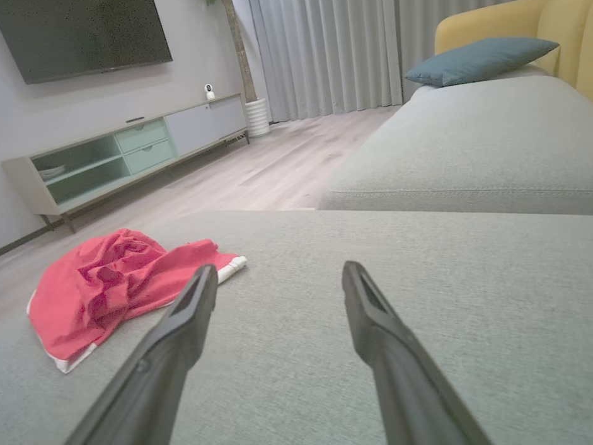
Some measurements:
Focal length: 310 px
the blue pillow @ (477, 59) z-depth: 1.40 m
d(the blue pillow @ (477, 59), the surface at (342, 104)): 2.52 m
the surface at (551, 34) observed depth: 1.57 m
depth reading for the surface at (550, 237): 0.28 m
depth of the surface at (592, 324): 0.19 m
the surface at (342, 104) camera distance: 3.81 m
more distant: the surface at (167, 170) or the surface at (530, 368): the surface at (167, 170)
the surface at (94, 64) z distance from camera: 2.09 m
